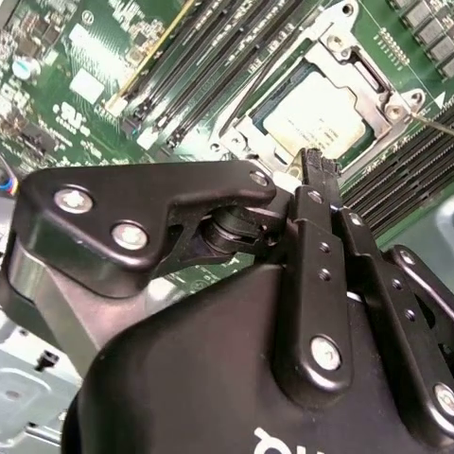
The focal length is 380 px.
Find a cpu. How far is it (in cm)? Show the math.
Location: (317, 118)
Edges: (288, 152), (350, 94)
Size in the image = √((350 − 288)² + (152 − 94)²) = 85 px
Real size ≈ 4.2 cm
Distance from the camera = focal length × real size / size in the image = 380 × 4.2 / 85 = 18.8 cm
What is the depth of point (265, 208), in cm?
11.8
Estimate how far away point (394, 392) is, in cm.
7.5
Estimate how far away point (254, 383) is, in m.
0.063
